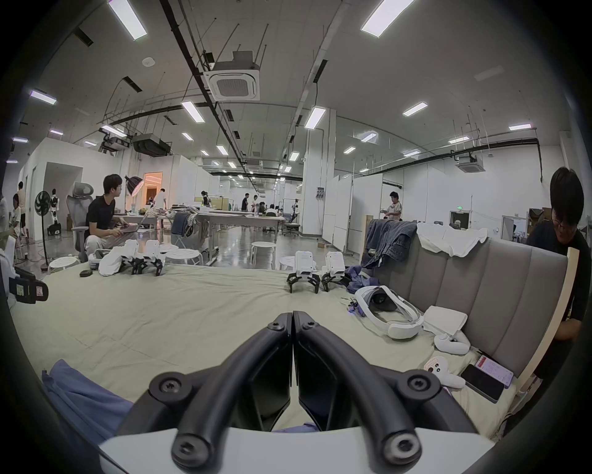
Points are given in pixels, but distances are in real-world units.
From point (145, 209), how far is point (329, 131)?
6.30 m
From point (401, 303), how far is point (211, 108)?
5.46 m
From point (213, 192), how far is point (195, 221)?
5.71 m
